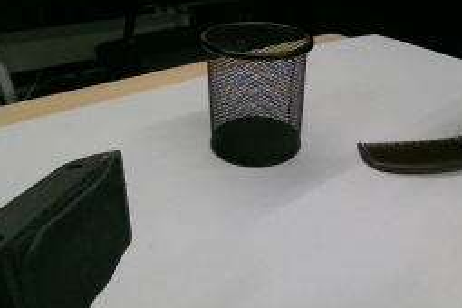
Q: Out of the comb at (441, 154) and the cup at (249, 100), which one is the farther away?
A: comb
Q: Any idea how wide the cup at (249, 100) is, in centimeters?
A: 7.6
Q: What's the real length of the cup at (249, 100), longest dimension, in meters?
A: 0.127
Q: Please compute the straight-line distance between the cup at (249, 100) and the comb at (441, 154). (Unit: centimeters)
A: 18.1
